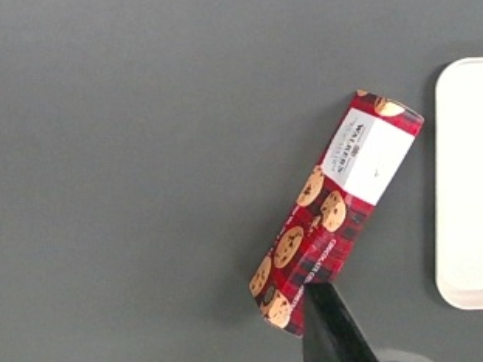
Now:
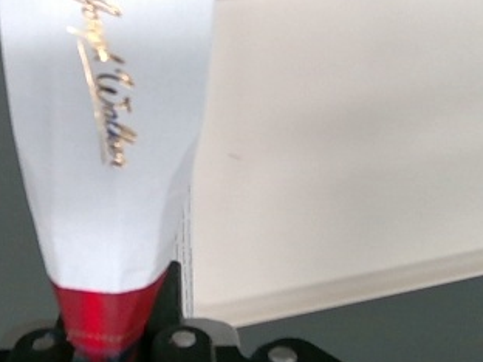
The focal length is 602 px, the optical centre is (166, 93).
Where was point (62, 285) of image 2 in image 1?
moved
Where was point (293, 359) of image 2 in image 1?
on the gripper
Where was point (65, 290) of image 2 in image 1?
moved
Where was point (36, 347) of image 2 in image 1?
on the gripper
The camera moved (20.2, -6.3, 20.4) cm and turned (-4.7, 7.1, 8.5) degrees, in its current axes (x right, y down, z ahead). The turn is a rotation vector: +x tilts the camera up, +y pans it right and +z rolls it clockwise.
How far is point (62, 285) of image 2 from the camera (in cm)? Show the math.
Same point in image 1: it moved, so can't triangulate
Estimated depth ≈ 10.9 cm
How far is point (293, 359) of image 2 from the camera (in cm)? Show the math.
Same point in image 1: it moves with the camera, so can't triangulate
Estimated depth ≈ 10.6 cm
